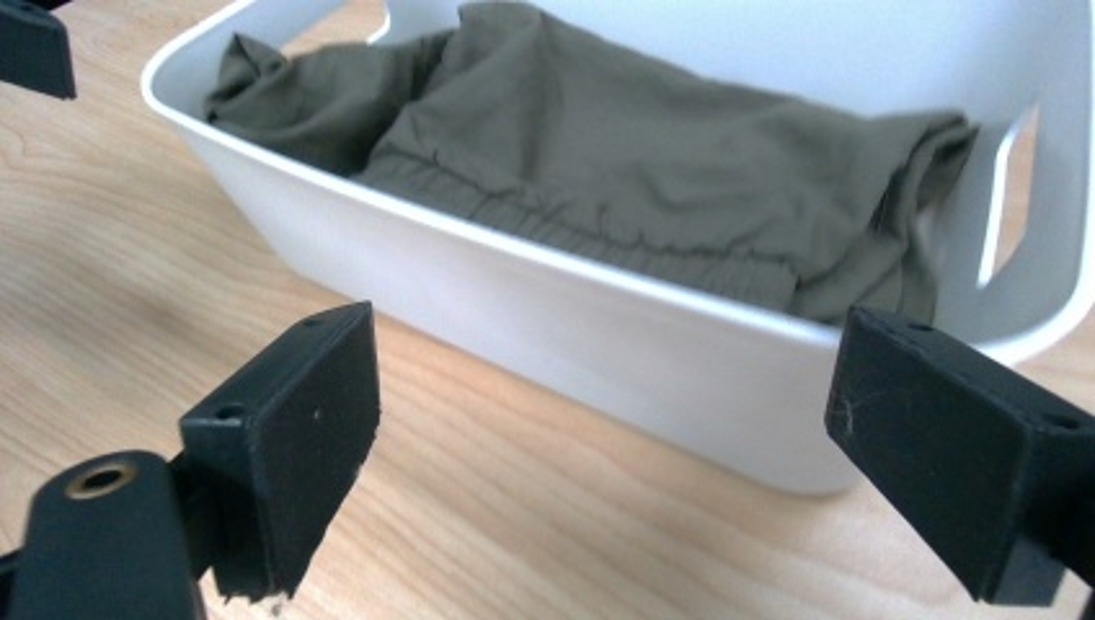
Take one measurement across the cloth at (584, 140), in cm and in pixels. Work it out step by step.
Actual size ≈ 20.5 cm
Opposite edges: (399, 95), (913, 222)
Apparent size = √((913 − 399)² + (222 − 95)²) = 529 px
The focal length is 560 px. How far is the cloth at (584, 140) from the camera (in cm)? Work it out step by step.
Depth = focal length × actual size / apparent size = 560 × 20.5 / 529 = 21.7 cm
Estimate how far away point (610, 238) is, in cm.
20.6
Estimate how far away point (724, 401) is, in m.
0.15
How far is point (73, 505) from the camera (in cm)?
5.5
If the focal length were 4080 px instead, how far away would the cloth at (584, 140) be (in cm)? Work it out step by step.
Depth = focal length × actual size / apparent size = 4080 × 20.5 / 529 = 158.1 cm
